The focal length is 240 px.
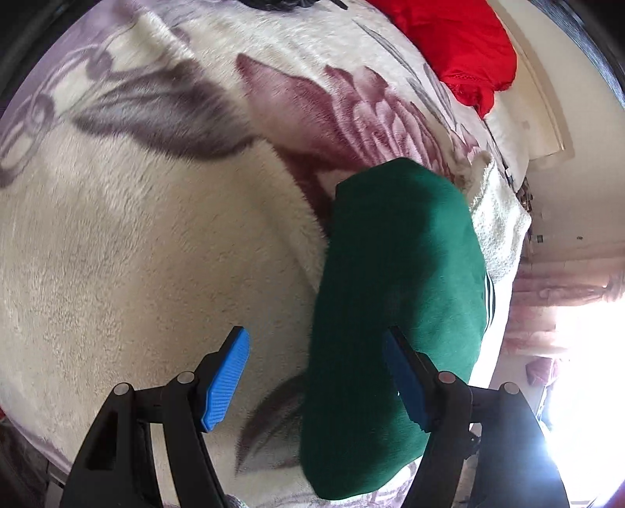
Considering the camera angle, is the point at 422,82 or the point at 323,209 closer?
the point at 323,209

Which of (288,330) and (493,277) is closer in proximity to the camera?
(288,330)

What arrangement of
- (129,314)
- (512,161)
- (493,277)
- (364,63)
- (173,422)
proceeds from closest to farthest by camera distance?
(173,422) < (129,314) < (364,63) < (493,277) < (512,161)

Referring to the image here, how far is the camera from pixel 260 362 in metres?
0.17

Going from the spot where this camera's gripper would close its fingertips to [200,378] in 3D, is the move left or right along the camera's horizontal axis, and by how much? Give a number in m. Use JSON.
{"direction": "left", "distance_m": 0.041}

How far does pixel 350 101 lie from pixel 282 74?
3.67 inches

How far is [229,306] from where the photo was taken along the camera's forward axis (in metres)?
0.16

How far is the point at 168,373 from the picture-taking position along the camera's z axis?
0.13 m

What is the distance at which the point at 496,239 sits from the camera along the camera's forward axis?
374 mm

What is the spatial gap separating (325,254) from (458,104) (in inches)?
31.51

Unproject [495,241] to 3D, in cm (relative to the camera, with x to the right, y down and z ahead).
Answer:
(34.9, -4.3, 37.4)

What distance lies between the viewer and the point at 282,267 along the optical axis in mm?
185

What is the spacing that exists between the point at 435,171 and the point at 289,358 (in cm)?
37.5

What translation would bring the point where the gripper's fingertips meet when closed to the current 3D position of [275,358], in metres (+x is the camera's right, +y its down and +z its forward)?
(-0.031, 0.039, 0.045)

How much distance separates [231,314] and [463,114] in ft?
2.86

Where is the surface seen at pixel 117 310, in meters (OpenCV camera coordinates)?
(-0.129, 0.031, 0.116)

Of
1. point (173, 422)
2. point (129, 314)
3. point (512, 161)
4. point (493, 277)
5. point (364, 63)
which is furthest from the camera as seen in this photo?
point (512, 161)

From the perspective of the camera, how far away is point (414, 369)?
0.08 m

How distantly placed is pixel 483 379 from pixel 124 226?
762mm

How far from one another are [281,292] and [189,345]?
80 mm

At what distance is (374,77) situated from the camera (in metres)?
0.30

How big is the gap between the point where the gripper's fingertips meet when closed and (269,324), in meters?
0.06

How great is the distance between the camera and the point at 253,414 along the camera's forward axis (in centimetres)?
16.0

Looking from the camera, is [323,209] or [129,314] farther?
[323,209]

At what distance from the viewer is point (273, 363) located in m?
0.17

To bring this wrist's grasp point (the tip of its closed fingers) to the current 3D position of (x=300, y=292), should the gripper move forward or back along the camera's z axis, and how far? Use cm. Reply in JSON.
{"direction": "forward", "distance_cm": 6.2}

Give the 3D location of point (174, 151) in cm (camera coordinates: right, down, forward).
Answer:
(-10.5, -8.3, 14.3)
